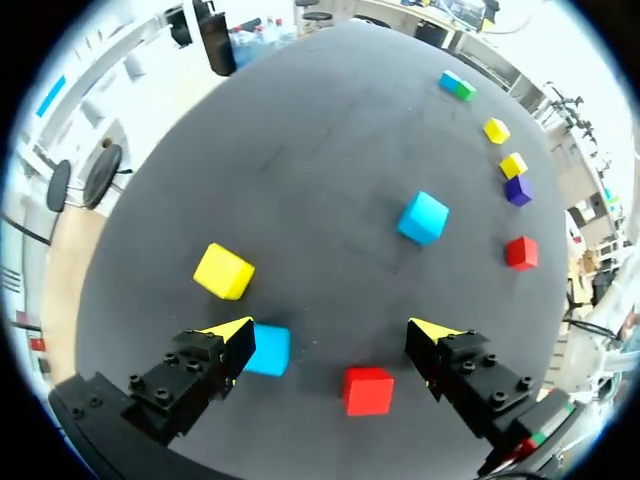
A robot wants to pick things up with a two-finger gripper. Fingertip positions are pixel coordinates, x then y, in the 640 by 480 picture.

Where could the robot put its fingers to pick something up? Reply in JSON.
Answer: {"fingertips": [[392, 207], [440, 238]]}

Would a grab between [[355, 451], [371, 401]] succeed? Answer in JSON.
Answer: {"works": false, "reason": "finger_hits_object"}

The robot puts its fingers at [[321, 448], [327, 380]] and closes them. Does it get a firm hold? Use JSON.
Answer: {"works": false, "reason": "slips"}

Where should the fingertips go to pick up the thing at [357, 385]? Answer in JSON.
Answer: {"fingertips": [[329, 386], [394, 384]]}

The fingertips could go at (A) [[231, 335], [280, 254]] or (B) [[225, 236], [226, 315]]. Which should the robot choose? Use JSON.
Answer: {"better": "B", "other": "slips"}

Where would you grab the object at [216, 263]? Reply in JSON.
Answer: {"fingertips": [[207, 313], [250, 232]]}

